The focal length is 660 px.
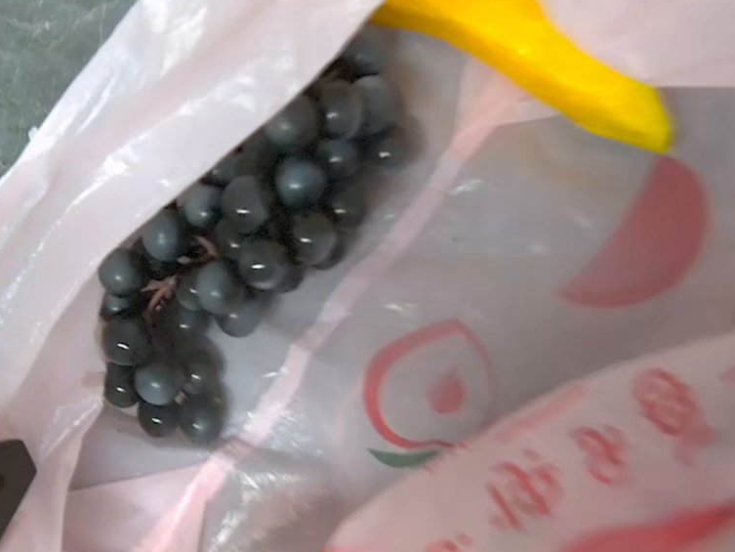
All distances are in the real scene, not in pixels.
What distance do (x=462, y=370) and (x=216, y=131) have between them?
0.124 meters

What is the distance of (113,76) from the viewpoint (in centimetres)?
17.1

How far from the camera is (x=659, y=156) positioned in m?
0.264

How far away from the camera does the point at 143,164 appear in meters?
0.186

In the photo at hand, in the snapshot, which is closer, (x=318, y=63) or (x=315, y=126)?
(x=318, y=63)

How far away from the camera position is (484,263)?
26.3 cm

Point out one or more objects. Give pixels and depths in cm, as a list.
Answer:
- yellow banana [519,48]: 24.9 cm

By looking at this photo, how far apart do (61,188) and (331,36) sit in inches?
3.32

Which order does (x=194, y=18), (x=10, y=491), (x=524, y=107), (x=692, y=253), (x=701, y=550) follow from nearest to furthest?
1. (x=701, y=550)
2. (x=194, y=18)
3. (x=10, y=491)
4. (x=692, y=253)
5. (x=524, y=107)

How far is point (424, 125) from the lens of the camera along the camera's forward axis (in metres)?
0.284

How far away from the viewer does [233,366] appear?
0.269m

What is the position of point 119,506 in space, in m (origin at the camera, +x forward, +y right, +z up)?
(0.259, -0.106, -0.092)

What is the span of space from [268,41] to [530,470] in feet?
0.418

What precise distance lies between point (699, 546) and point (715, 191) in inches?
5.80

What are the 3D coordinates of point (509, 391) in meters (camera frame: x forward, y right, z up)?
(0.248, 0.051, -0.041)

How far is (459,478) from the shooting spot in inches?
7.00

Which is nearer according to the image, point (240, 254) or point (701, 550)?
point (701, 550)

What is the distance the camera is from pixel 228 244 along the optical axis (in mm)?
239
